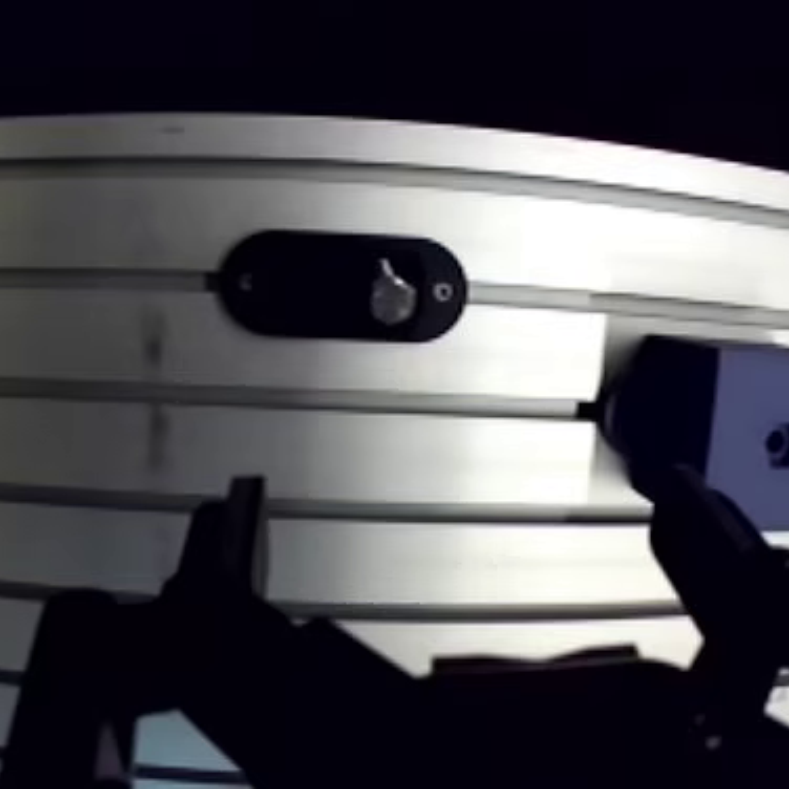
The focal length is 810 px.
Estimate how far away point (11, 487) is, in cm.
36.2
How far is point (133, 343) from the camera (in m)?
0.348
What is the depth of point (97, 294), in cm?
34.4
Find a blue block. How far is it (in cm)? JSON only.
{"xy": [739, 410], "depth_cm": 28.6}
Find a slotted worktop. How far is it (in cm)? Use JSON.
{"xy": [68, 445], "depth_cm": 35.5}
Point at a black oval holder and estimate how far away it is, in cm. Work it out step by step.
Location: (299, 284)
Edges: (337, 337), (340, 233)
Size in the image = sqrt((340 - 337)**2 + (337 - 233)**2) = 104 px
True size ~ 4.4 cm
Distance = focal length * true size / size in the image = 810 * 4.4 / 104 = 34.3 cm
